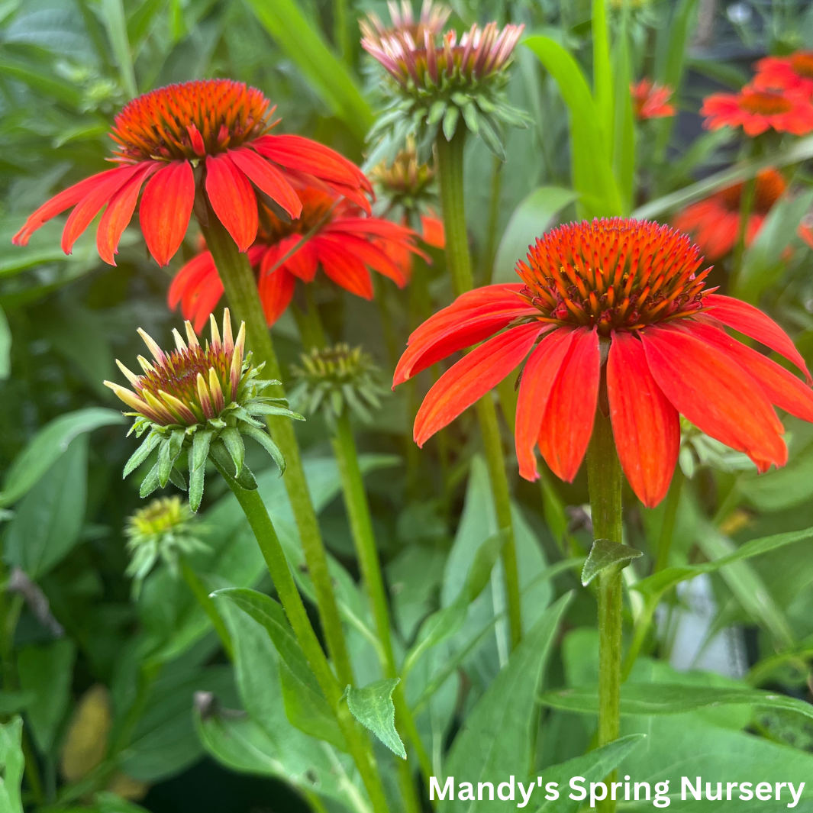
Set the gripper width for the spiky flower cone at <198, 409>: how wide is it?
=> Roughly 3.9 cm.
Set the gripper width for the drooping petal at <640, 421>: how wide is it?
=> Roughly 1.3 cm.
How long is the orange flower cone at <195, 169> in reality?
=> Roughly 7.9 cm.
Let me check the distance from the spiky flower cone at <198, 409> to the drooping petal at <640, 421>.
=> Roughly 9.2 cm.
How long is the drooping petal at <640, 421> please?
=> Roughly 3.4 cm.
Tell me which of the flower stem at <485, 404> and the spiky flower cone at <198, 409> is more distant from the lens.
=> The flower stem.
